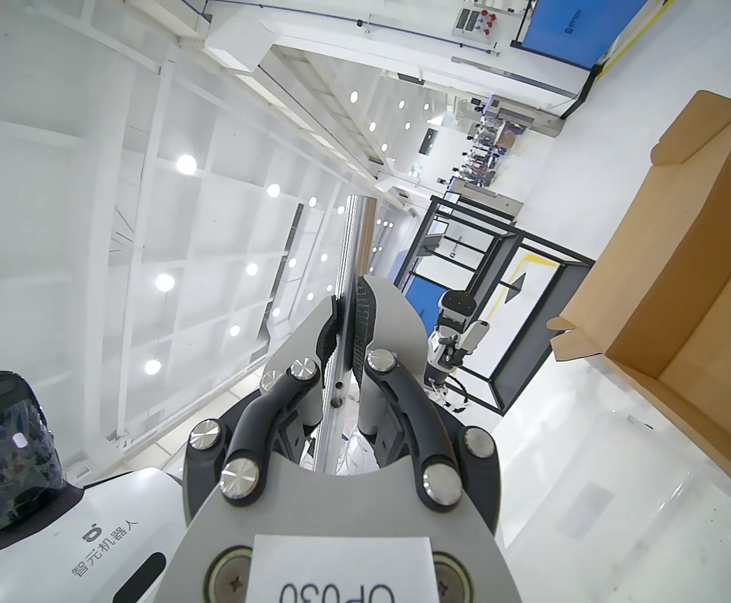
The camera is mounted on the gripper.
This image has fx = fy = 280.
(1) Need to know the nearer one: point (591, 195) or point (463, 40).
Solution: point (591, 195)
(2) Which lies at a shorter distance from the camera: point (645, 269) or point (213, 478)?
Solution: point (213, 478)
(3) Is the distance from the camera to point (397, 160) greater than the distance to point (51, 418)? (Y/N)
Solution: Y
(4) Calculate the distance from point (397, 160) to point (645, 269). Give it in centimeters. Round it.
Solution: 615 cm
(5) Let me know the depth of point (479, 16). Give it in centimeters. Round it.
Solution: 273 cm
